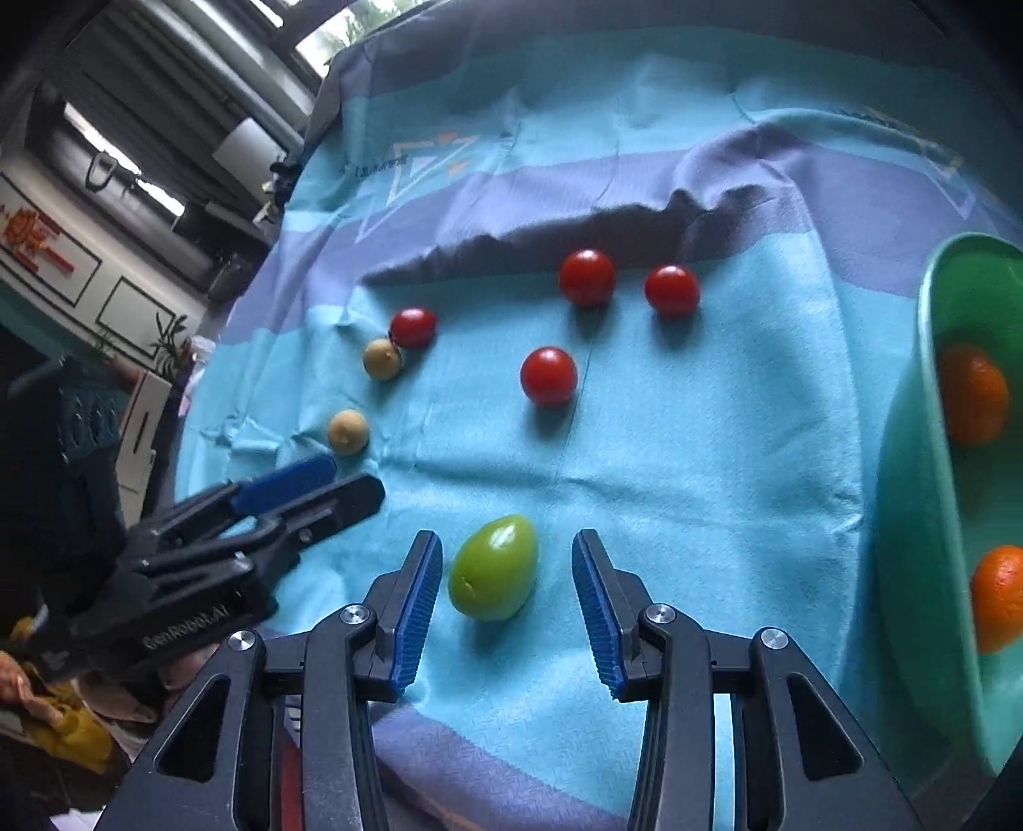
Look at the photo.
Q1. How wide does the red tomato at pixel (x=548, y=376) measure? In inches, please. No need to be exact.
A1. 1in

Q2. Is the green fruit at pixel (x=491, y=578)'s width bigger than 0.7in?
(a) Yes (b) No
A2. (a)

Q3. Of the green fruit at pixel (x=491, y=578) and the red tomato at pixel (x=548, y=376), which is a longer way from the camera?
(a) the green fruit (b) the red tomato
A3. (b)

